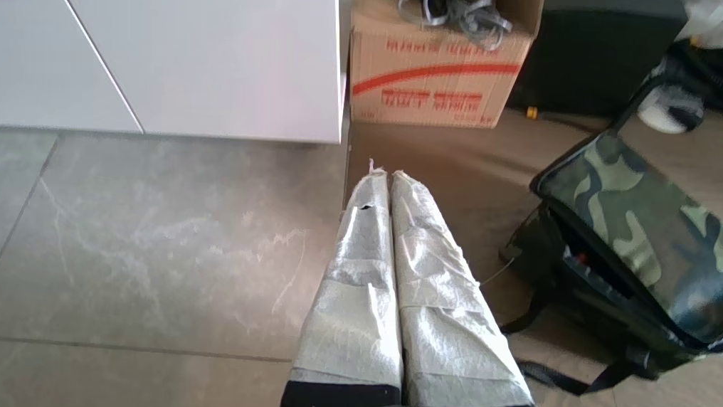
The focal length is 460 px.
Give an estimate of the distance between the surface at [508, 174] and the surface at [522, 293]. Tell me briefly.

Straight line: 25cm.

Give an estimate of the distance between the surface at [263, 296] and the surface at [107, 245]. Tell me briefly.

Straight line: 31cm.

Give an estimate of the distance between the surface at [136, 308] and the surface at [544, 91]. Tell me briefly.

Straight line: 87cm.

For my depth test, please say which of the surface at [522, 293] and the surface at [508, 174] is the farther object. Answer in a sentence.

The more distant is the surface at [508, 174].

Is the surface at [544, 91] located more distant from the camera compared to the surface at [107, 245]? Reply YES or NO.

YES

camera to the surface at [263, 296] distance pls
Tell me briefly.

77cm.

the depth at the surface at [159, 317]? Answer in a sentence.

It's 74cm away.

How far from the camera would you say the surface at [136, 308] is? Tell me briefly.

Estimated at 75cm.

